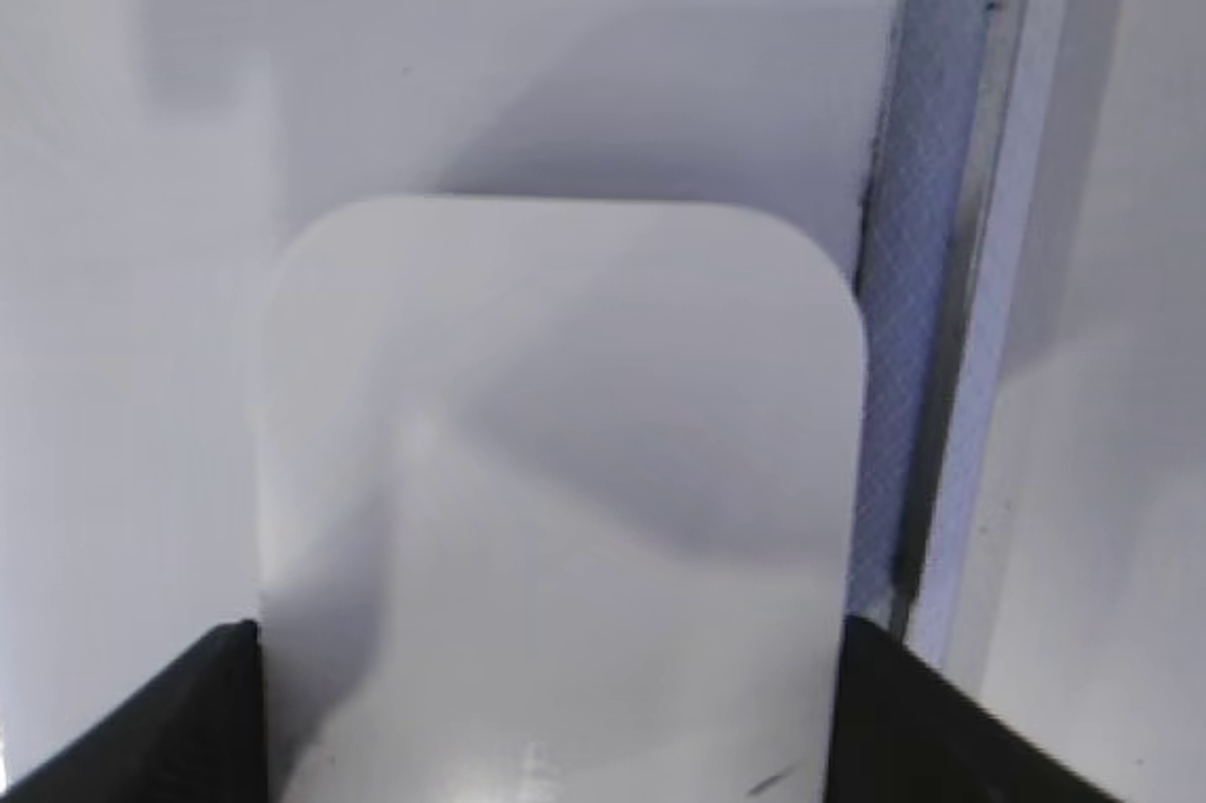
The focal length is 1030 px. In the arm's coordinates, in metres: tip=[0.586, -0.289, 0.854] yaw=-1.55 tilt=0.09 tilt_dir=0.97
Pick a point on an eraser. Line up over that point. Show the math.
Eraser: pixel (559, 530)
Where the gripper would land: (532, 683)
Gap right in the picture: about 0.003 m
Gap up in the picture: about 0.024 m
Picture right, in the arm's axes = (cos(yaw), sin(yaw)) = (cos(-1.55), sin(-1.55)) = (0.021, -1.000)
Picture up, in the arm's axes = (-sin(yaw), cos(yaw)) = (1.000, 0.021)
Move = gap right * picture right + gap up * picture up = 0.003 * (0.021, -1.000) + 0.024 * (1.000, 0.021) = (0.024, -0.002) m
New position = tip + move = (0.586, -0.289) + (0.024, -0.002) = (0.610, -0.291) m
Length of the move = sqrt(0.024^2 + (-0.002)^2) = 0.024 m
Lined up before moving (within 0.02 m)? 0.024 >= 0.02, so no
